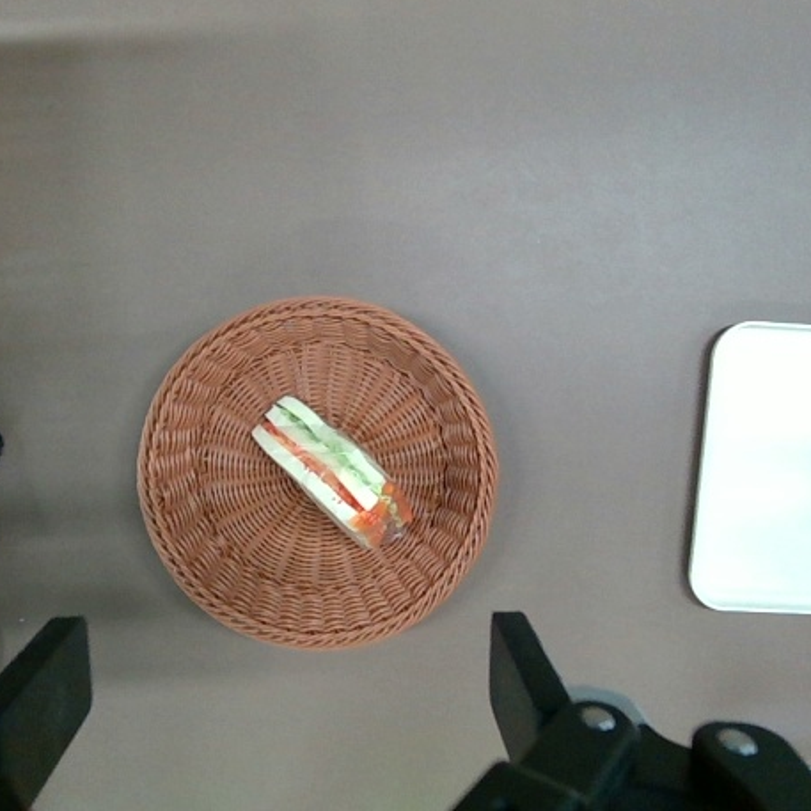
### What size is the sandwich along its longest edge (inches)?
~6 in.

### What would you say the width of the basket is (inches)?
~12 in.

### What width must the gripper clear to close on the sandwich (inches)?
~2 in.

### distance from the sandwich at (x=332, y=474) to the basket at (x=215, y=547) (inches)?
~6 in.

